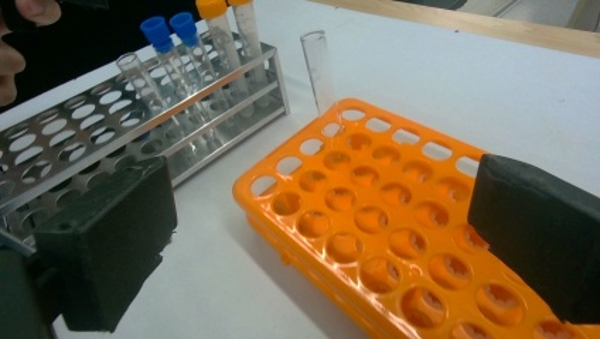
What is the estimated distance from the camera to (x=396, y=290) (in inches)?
5.51

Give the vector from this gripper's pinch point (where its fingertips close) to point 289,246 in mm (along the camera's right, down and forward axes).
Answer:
(-14, 36, 57)

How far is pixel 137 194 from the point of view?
0.066 metres

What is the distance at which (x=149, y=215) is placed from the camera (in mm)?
71

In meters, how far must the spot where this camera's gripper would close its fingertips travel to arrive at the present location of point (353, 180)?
0.081

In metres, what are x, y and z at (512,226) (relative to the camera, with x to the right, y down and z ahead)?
(0.051, 0.014, 0.073)

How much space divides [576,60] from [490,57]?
77 millimetres

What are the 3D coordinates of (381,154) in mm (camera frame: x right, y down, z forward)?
(54, -10, 203)

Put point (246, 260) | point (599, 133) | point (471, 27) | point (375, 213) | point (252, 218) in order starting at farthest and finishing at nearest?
point (471, 27) > point (599, 133) > point (246, 260) > point (252, 218) > point (375, 213)

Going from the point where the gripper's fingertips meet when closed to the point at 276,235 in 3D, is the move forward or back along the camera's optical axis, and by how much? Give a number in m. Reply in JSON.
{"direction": "forward", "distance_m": 0.063}

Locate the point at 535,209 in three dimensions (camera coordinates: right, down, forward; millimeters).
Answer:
(51, 9, 66)

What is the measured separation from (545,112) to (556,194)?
0.268 m

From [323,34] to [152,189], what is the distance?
0.145 metres

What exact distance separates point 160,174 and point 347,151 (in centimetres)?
14.7

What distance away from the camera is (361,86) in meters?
0.337

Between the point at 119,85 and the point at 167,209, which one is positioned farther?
the point at 119,85

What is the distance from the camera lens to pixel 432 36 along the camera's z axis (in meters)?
0.388

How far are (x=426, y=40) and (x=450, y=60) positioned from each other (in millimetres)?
55

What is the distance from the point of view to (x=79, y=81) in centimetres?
44.9

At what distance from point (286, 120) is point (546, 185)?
264mm

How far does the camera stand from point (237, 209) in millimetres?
248

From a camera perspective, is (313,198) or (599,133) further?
(599,133)

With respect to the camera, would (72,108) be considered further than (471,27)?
No

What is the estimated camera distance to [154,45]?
0.212 metres

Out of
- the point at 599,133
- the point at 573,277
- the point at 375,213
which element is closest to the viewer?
the point at 573,277

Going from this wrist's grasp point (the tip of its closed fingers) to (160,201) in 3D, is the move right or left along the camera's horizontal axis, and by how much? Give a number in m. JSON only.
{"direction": "left", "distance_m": 0.043}

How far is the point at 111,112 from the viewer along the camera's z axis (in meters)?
0.243
